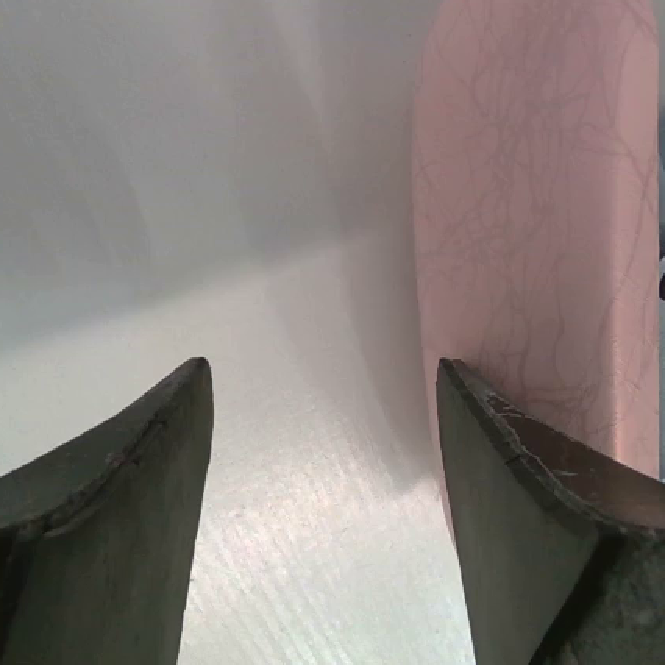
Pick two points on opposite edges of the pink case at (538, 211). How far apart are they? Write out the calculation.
True size ≈ 5.1 cm
Opposite edges: (414, 213), (656, 211)
Size in pixels = √((656 − 414)² + (213 − 211)²) = 242 px
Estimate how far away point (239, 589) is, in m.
0.192
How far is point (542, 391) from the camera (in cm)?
13.1
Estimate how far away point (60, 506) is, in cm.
7.1
